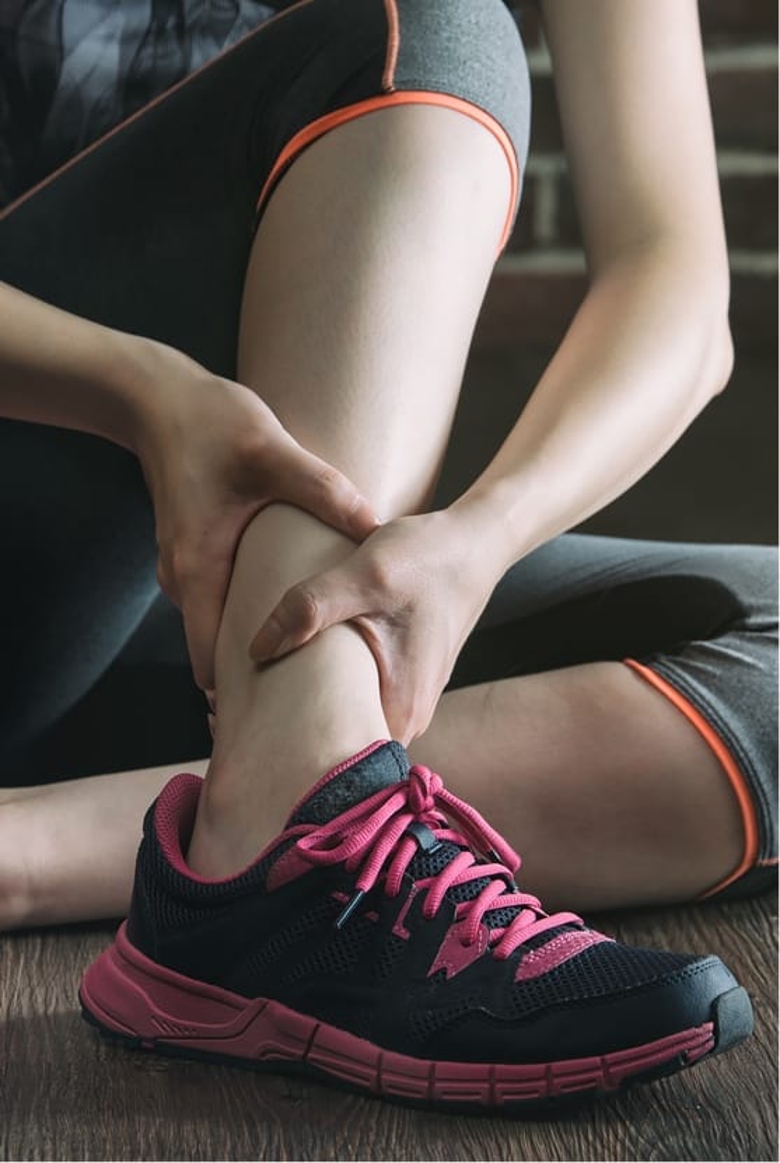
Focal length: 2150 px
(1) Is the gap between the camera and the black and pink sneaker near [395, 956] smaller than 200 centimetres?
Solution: Yep
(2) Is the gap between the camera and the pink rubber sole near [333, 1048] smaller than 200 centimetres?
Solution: Yep
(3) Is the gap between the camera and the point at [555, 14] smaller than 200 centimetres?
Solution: Yep
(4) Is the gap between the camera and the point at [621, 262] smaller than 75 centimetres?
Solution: Nope
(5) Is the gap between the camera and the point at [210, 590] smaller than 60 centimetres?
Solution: Nope
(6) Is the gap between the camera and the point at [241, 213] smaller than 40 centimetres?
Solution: Nope
